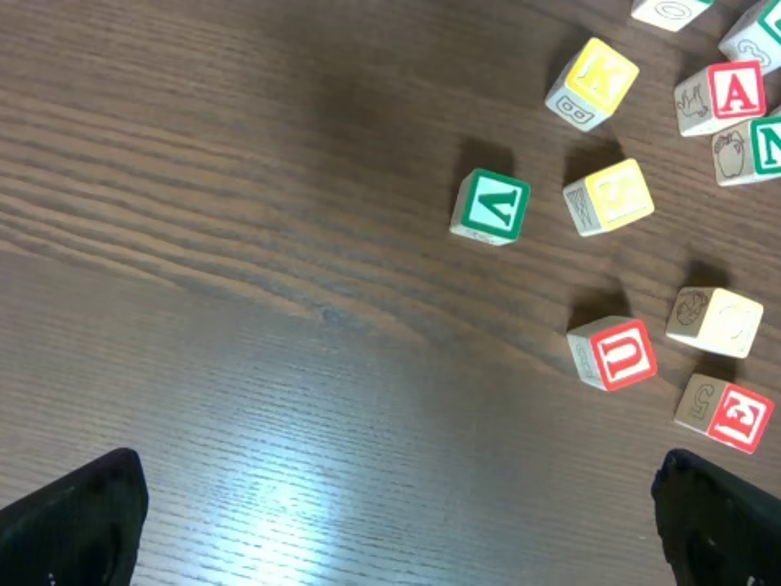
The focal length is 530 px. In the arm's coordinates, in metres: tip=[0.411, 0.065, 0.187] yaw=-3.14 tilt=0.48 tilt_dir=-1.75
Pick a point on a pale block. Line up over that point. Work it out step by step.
Pale block: at (715, 318)
Spot straight below the gripper: (360, 362)
Error right in the picture ~ 0.184 m
Error up in the picture ~ 0.027 m
Picture right, in the arm's axes = (cos(yaw), sin(yaw)) = (cos(-3.14), sin(-3.14)) = (-1.000, -0.002)
Picture up, in the arm's axes = (-sin(yaw), cos(yaw)) = (0.002, -1.000)
Move = error right * picture right + error up * picture up = 0.184 * (-1.000, -0.002) + 0.027 * (0.002, -1.000) = (-0.184, -0.027) m
Goal = tip + move = (0.411, 0.065) + (-0.184, -0.027) = (0.227, 0.038) m
Distance to move = sqrt((-0.184)**2 + (-0.027)**2) = 0.186 m
Lined up already (within 0.02 m)? 0.186 >= 0.02, so no
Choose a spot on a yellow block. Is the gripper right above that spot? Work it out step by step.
Yellow block: at (604, 74)
Spot straight below the gripper: (360, 362)
Error right in the picture ~ 0.121 m
Error up in the picture ~ 0.150 m
Picture right, in the arm's axes = (cos(yaw), sin(yaw)) = (cos(-3.14), sin(-3.14)) = (-1.000, -0.002)
Picture up, in the arm's axes = (-sin(yaw), cos(yaw)) = (0.002, -1.000)
Move = error right * picture right + error up * picture up = 0.121 * (-1.000, -0.002) + 0.150 * (0.002, -1.000) = (-0.121, -0.150) m
Goal = tip + move = (0.411, 0.065) + (-0.121, -0.150) = (0.290, -0.085) m
Distance to move = sqrt((-0.121)**2 + (-0.150)**2) = 0.193 m
Lined up (within 0.02 m)? 0.193 >= 0.02, so no
